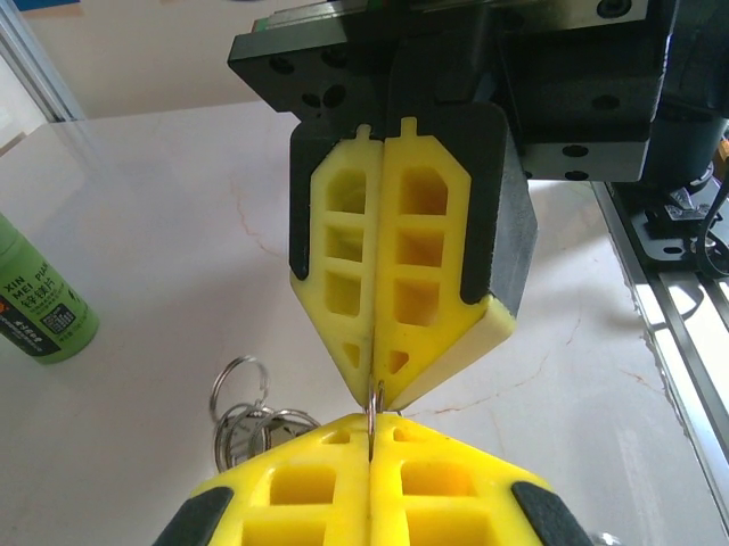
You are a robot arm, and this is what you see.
What's the forward offset of the green bottle at (35, 300) from the fingertips along the tool axis in millimeters? Return JSON.
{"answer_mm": 179}
How far does the hand have to reach forward to get level with the metal rail at (672, 319) in millimeters? Return JSON.
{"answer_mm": 160}
Side of the green bottle at (35, 300) with respect to the end effector: left or right? Return JSON.
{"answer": "left"}
To get my fingers lined up with the metal rail at (672, 319), which way and how far do I move sideways in millimeters? Return JSON. Use signs: + is right.
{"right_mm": 182}
